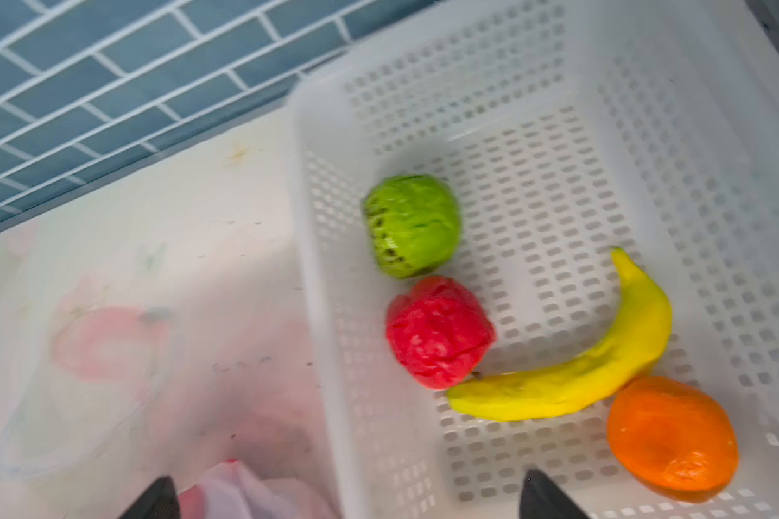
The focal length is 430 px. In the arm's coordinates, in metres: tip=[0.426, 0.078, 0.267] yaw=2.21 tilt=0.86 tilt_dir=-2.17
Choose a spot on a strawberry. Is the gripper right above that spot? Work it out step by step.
Strawberry: at (438, 330)
Where the gripper would land: (458, 431)
Error right in the image ≈ -0.001 m
Error up in the image ≈ 0.061 m
Image right, in the arm's axes = (cos(yaw), sin(yaw)) = (cos(2.21), sin(2.21)) = (-0.597, 0.803)
Image up, in the arm's axes = (-sin(yaw), cos(yaw)) = (-0.803, -0.597)
Move = error right * image right + error up * image up = -0.001 * (-0.597, 0.803) + 0.061 * (-0.803, -0.597) = (-0.048, -0.037) m
Goal = tip + move = (0.426, 0.078) + (-0.048, -0.037) = (0.378, 0.041) m
Distance to move = sqrt((-0.048)^2 + (-0.037)^2) = 0.061 m
Lined up (within 0.02 m)? 0.061 >= 0.02, so no
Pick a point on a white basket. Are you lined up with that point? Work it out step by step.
White basket: at (316, 248)
Where the gripper would land: (458, 431)
Error right in the image ≈ -0.076 m
Error up in the image ≈ 0.112 m
Image right, in the arm's axes = (cos(yaw), sin(yaw)) = (cos(2.21), sin(2.21)) = (-0.597, 0.803)
Image up, in the arm's axes = (-sin(yaw), cos(yaw)) = (-0.803, -0.597)
Move = error right * image right + error up * image up = -0.076 * (-0.597, 0.803) + 0.112 * (-0.803, -0.597) = (-0.045, -0.128) m
Goal = tip + move = (0.426, 0.078) + (-0.045, -0.128) = (0.381, -0.050) m
Distance to move = sqrt((-0.045)^2 + (-0.128)^2) = 0.136 m
Lined up (within 0.02 m)? 0.136 >= 0.02, so no
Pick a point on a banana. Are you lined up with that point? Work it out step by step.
Banana: at (579, 375)
Where the gripper would land: (458, 431)
Error right in the image ≈ 0.081 m
Error up in the image ≈ 0.036 m
Image right, in the arm's axes = (cos(yaw), sin(yaw)) = (cos(2.21), sin(2.21)) = (-0.597, 0.803)
Image up, in the arm's axes = (-sin(yaw), cos(yaw)) = (-0.803, -0.597)
Move = error right * image right + error up * image up = 0.081 * (-0.597, 0.803) + 0.036 * (-0.803, -0.597) = (-0.077, 0.044) m
Goal = tip + move = (0.426, 0.078) + (-0.077, 0.044) = (0.349, 0.122) m
Distance to move = sqrt((-0.077)^2 + 0.044^2) = 0.089 m
Lined up (within 0.02 m)? 0.089 >= 0.02, so no
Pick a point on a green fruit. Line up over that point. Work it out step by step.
Green fruit: at (412, 225)
Where the gripper would land: (458, 431)
Error right in the image ≈ -0.015 m
Error up in the image ≈ 0.132 m
Image right, in the arm's axes = (cos(yaw), sin(yaw)) = (cos(2.21), sin(2.21)) = (-0.597, 0.803)
Image up, in the arm's axes = (-sin(yaw), cos(yaw)) = (-0.803, -0.597)
Move = error right * image right + error up * image up = -0.015 * (-0.597, 0.803) + 0.132 * (-0.803, -0.597) = (-0.097, -0.091) m
Goal = tip + move = (0.426, 0.078) + (-0.097, -0.091) = (0.329, -0.013) m
Distance to move = sqrt((-0.097)^2 + (-0.091)^2) = 0.133 m
Lined up before the move (within 0.02 m)? 0.133 >= 0.02, so no
